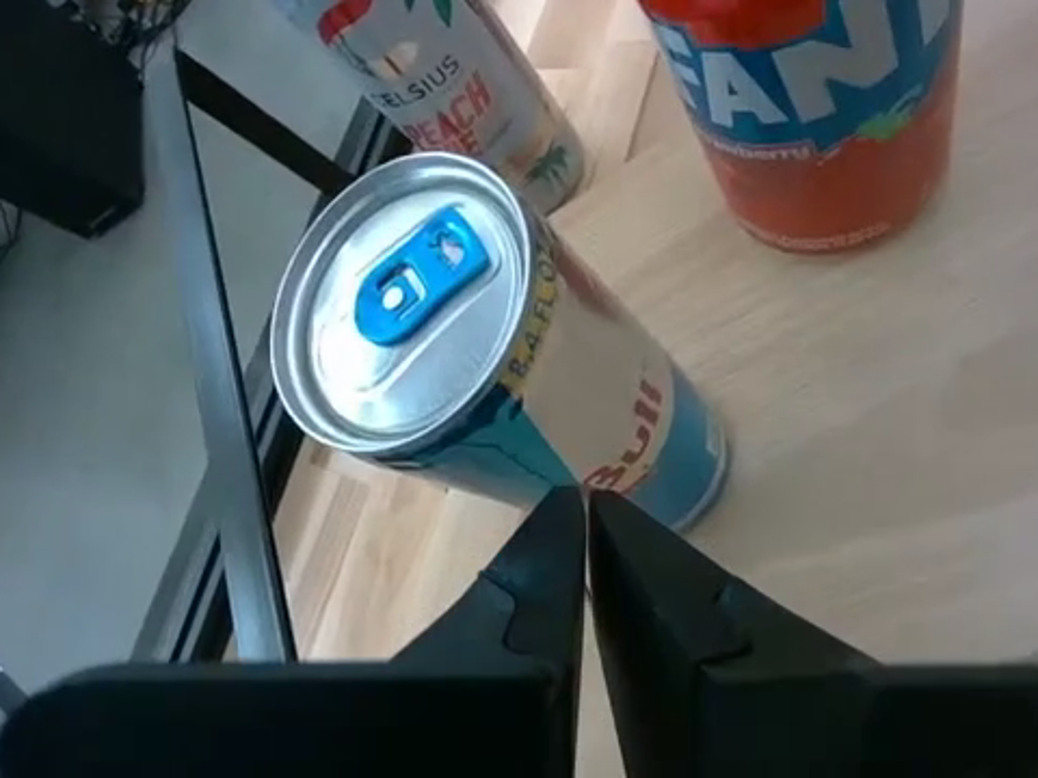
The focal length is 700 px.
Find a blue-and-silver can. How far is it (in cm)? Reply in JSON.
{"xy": [470, 344], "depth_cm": 10.5}
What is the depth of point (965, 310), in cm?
19.5
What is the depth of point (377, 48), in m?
0.228
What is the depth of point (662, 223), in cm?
24.8
